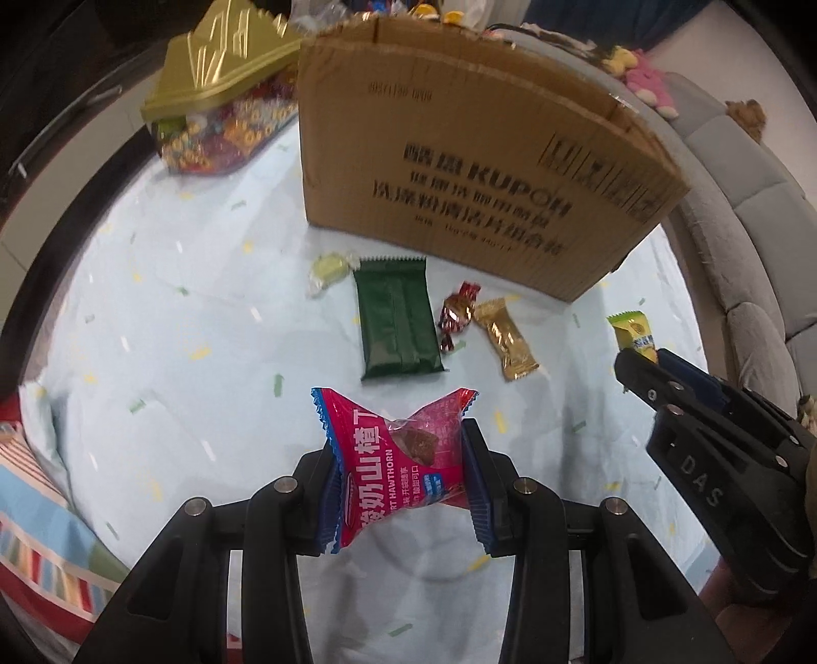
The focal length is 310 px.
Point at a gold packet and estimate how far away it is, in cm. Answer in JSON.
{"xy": [491, 314], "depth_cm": 21.7}
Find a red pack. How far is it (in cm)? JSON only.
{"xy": [398, 464], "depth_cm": 9.4}
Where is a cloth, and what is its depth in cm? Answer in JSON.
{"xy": [191, 344], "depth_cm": 17.9}
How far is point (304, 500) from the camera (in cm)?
7.1
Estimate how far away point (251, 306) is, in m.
0.196
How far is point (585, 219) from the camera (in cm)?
15.8
